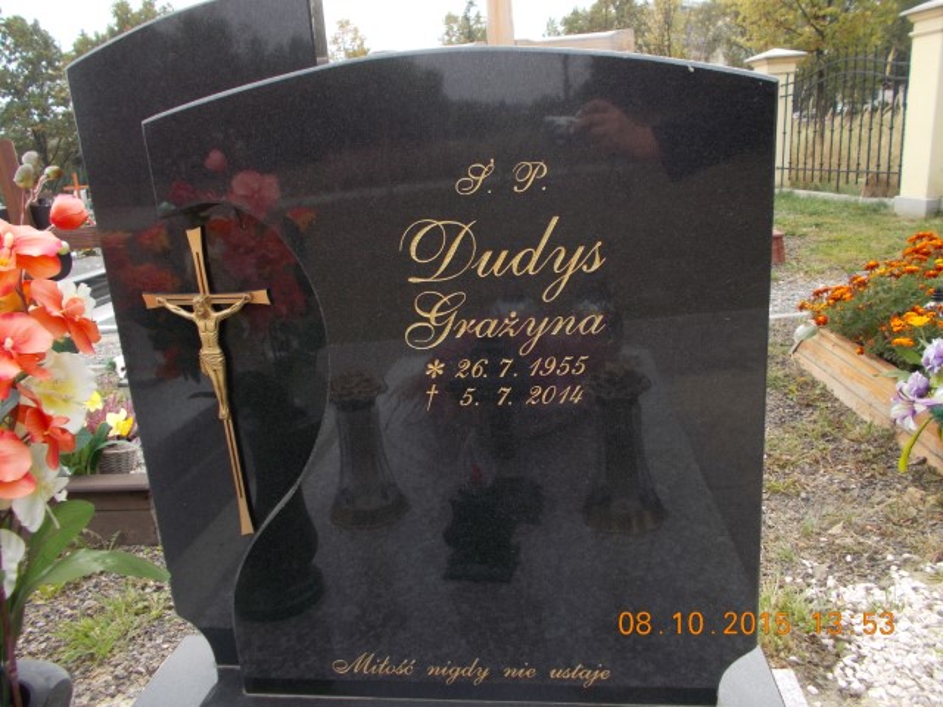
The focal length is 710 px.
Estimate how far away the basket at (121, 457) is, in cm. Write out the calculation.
Edge pixels: (98, 457), (139, 457)
True size ≈ 14.0 cm
Size in the image = 139 - 98 = 41 px
Distance = focal length * true size / size in the image = 710 * 14.0 / 41 = 242.4 cm
